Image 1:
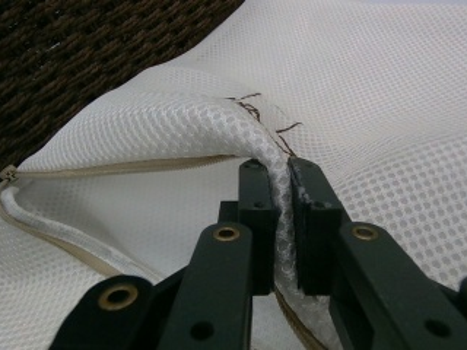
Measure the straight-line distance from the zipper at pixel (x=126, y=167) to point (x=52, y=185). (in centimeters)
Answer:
8.8 centimetres
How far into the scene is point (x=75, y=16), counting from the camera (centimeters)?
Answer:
23.0 centimetres
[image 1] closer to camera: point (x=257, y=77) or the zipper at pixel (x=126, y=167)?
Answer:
the zipper at pixel (x=126, y=167)
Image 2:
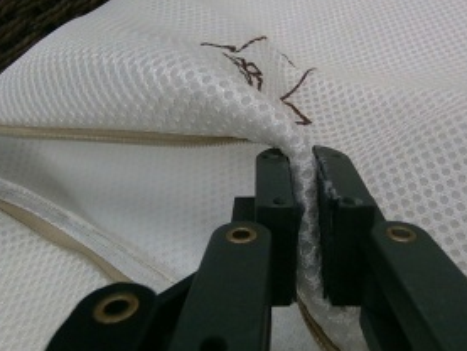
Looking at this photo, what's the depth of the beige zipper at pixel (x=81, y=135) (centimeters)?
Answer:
14.3 centimetres
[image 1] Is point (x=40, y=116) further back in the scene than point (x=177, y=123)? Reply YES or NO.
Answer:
YES
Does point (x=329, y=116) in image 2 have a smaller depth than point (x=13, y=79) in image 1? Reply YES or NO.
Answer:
YES
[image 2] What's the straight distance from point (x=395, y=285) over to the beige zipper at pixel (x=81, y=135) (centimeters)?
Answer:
12.2 centimetres
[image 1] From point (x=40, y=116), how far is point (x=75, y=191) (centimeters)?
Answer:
8.1 centimetres
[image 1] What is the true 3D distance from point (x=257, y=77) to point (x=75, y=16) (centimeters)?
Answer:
13.8 centimetres
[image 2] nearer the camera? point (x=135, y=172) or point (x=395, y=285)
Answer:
point (x=395, y=285)
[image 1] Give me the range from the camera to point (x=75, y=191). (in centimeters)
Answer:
18.9 centimetres
